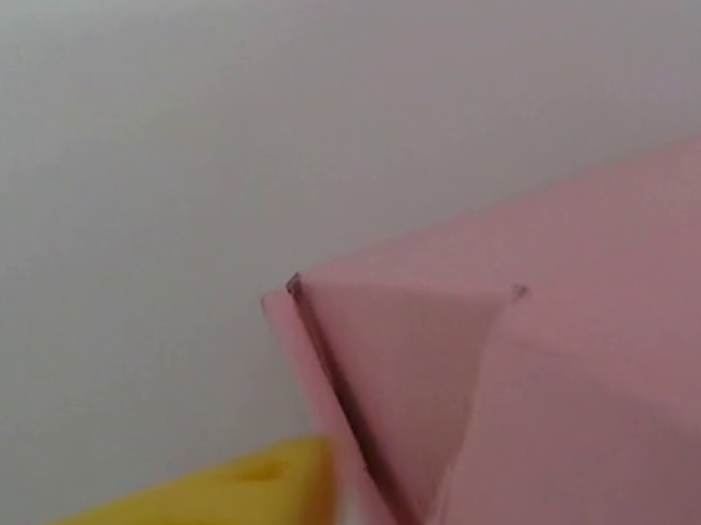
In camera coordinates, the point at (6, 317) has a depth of 17.2cm.
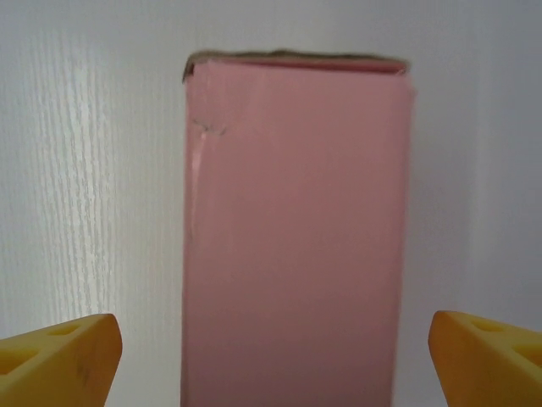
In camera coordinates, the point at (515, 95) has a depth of 15.6cm.
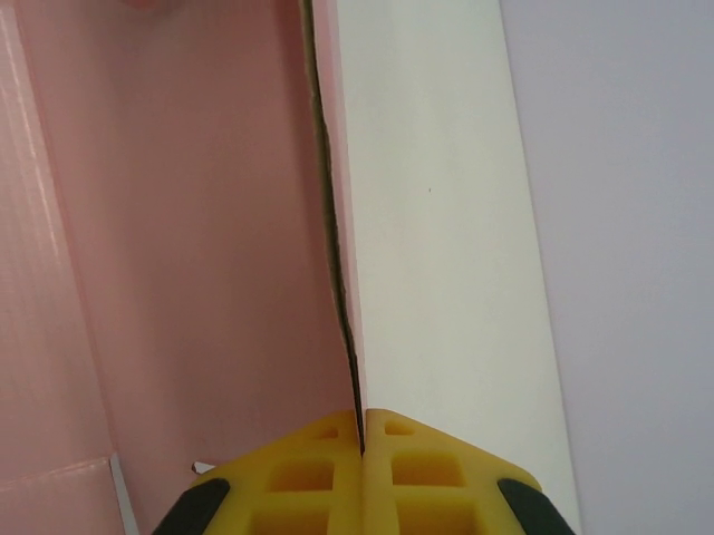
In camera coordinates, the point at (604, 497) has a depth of 51.9cm.
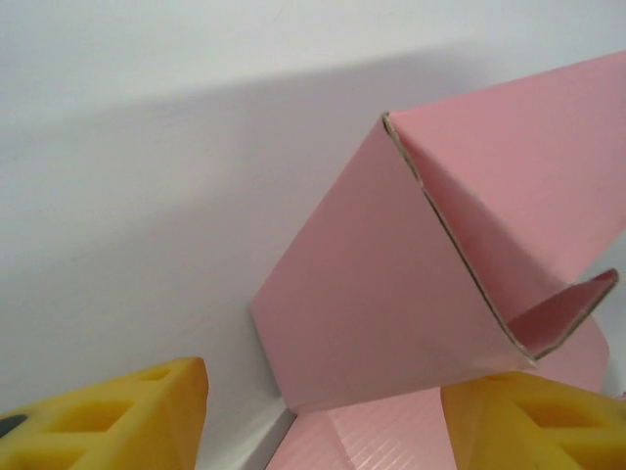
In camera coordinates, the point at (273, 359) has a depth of 13.3cm.
